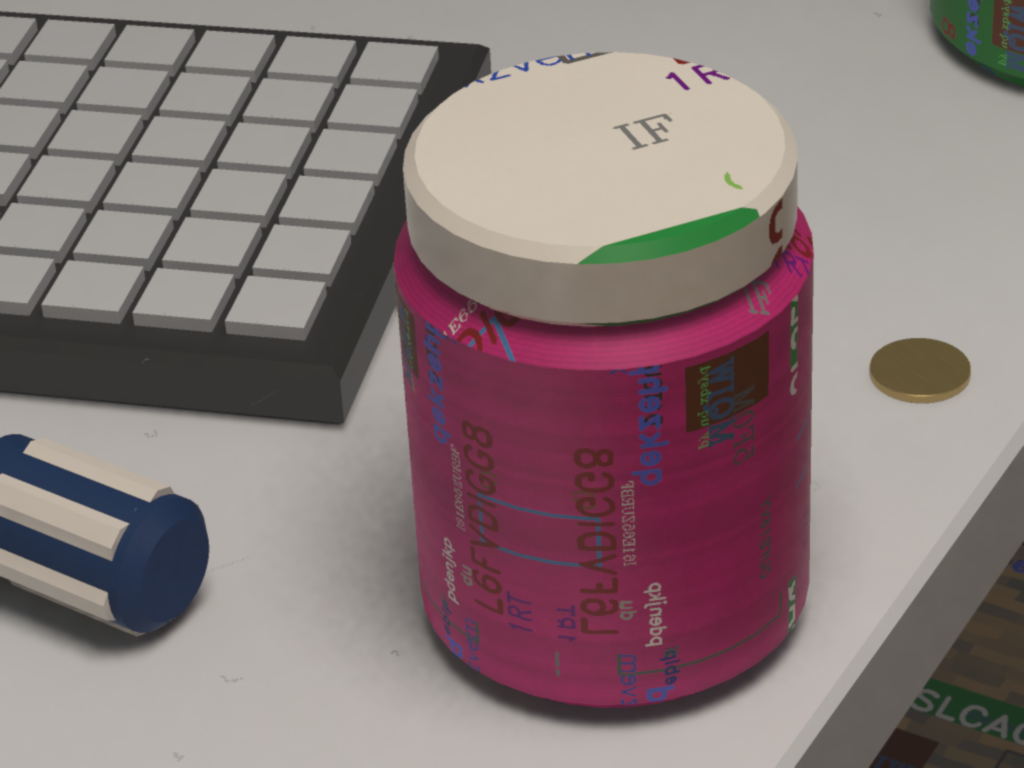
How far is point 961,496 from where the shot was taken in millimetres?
567

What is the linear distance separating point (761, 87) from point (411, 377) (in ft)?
0.70

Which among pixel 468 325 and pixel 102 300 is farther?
pixel 102 300

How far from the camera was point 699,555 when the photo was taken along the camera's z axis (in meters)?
0.50

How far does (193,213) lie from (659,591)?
171mm

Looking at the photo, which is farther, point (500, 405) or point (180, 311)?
point (180, 311)

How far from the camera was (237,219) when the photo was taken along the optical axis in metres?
0.63

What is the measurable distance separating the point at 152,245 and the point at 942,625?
6.98 inches

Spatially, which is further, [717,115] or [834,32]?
[834,32]

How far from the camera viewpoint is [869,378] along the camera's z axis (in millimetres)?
599

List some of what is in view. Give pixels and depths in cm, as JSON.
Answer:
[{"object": "jar", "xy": [608, 376], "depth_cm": 47.6}]

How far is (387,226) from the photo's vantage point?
62.6 cm

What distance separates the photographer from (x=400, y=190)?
637 millimetres

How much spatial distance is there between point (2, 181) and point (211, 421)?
3.24 inches

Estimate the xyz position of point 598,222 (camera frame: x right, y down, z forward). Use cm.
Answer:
(1.3, -2.5, 47.3)

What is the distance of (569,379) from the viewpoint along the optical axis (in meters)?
0.48

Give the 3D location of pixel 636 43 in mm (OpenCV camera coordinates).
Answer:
(29, -79, 711)

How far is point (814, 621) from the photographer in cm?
54.0
